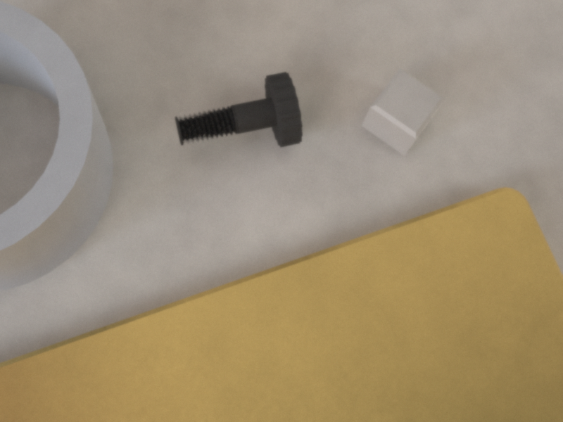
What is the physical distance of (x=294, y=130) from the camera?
11.02 inches

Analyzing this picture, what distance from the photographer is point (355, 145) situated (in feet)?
0.99

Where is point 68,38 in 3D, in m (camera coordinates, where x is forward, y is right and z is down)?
(0.306, -0.090, -0.073)

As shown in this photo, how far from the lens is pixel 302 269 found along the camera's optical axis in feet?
0.90

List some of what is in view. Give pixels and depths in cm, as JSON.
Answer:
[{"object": "bolt", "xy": [251, 116], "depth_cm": 28.1}]

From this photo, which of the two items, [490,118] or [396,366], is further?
[490,118]

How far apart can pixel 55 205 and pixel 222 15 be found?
123mm

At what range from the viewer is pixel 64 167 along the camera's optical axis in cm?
24.1

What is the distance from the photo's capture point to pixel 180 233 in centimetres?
28.7

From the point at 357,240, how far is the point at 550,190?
89mm

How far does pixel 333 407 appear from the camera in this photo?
10.27 inches

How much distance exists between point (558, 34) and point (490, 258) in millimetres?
115

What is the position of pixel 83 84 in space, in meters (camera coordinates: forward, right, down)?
(0.249, -0.068, -0.043)

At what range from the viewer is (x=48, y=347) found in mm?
260

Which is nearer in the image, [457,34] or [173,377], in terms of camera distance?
[173,377]

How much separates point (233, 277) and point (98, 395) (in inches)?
2.60

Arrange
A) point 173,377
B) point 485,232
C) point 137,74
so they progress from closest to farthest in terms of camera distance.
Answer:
point 173,377, point 485,232, point 137,74

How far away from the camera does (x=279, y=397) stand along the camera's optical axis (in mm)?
260
